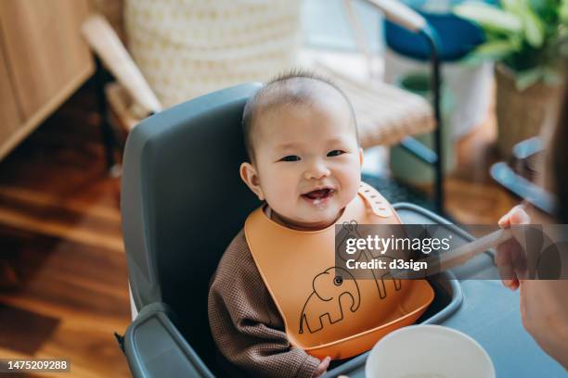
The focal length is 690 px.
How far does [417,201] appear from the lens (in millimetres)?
2141

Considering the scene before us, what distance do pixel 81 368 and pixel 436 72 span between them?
4.22 feet

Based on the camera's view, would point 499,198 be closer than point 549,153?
No

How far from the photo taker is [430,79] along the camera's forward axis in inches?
96.6

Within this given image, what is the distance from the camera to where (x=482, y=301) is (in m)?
1.04

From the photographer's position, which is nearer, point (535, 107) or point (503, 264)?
point (503, 264)

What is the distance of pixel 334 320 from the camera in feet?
3.47

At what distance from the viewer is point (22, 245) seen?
2240 millimetres

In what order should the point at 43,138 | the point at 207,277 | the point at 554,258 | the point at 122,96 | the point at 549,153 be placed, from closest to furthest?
the point at 549,153 < the point at 554,258 < the point at 207,277 < the point at 122,96 < the point at 43,138

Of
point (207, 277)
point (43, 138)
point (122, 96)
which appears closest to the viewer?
point (207, 277)

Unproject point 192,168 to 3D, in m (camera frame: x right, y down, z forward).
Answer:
(-0.14, -0.03, 1.08)

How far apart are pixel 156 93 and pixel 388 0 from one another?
2.49 feet

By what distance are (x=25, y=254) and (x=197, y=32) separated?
2.93 ft

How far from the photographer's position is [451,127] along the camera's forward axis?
8.52ft

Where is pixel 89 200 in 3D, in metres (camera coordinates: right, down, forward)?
(-0.69, 0.04, 2.44)

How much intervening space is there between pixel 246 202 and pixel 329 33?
222 cm

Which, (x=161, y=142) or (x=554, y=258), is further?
(x=161, y=142)

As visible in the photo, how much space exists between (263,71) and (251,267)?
1.27 meters

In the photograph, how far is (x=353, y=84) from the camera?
2.21 metres

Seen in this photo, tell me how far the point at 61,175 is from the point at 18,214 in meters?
0.25

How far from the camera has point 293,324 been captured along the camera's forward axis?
1.04 m

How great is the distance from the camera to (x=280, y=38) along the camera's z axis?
2.26 meters

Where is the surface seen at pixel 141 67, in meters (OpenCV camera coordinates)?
(-0.45, -0.38, 2.18)
